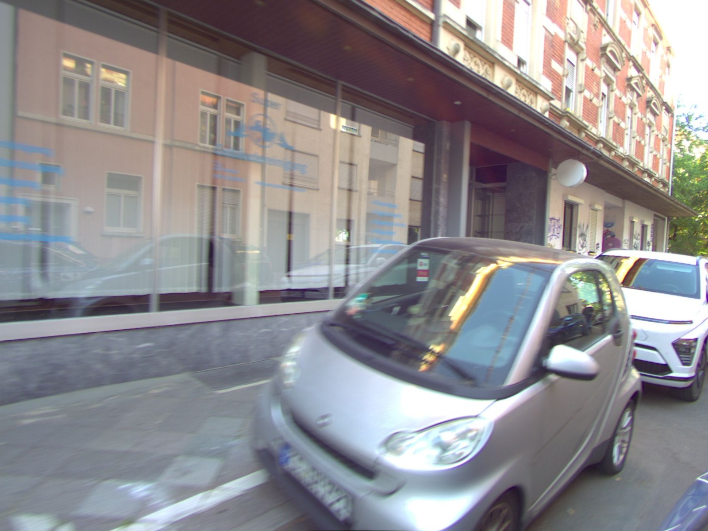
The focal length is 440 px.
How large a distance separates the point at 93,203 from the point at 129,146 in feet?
2.13

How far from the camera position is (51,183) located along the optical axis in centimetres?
392

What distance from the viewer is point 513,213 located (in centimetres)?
1011

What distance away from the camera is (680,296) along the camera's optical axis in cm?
501

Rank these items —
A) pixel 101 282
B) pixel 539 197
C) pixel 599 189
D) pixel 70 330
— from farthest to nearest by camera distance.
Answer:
pixel 599 189, pixel 539 197, pixel 101 282, pixel 70 330

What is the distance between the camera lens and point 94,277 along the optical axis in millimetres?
4252

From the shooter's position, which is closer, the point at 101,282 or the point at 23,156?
the point at 23,156

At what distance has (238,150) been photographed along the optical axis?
16.8 ft

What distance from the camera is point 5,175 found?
332cm

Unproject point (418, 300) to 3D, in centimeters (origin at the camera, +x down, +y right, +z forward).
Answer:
(26, 51, 343)

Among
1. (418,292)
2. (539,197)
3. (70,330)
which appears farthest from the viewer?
(539,197)

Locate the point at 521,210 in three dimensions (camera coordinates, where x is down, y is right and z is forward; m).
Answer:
(-1.20, 3.85, 9.96)

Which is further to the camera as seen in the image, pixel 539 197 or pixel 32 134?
pixel 539 197

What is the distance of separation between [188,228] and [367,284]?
2.76 meters

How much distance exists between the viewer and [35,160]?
3845 millimetres

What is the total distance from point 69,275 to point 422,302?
10.6ft

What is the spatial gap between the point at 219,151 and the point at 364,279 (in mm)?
2440

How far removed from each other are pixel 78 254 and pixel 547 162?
876 cm

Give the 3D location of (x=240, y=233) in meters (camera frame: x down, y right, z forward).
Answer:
(-0.36, -1.32, 5.13)

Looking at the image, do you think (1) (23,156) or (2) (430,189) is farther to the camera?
(2) (430,189)

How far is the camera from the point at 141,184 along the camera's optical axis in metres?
4.46

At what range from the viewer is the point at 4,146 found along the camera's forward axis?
3.57 meters

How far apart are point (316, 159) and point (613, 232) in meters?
13.9
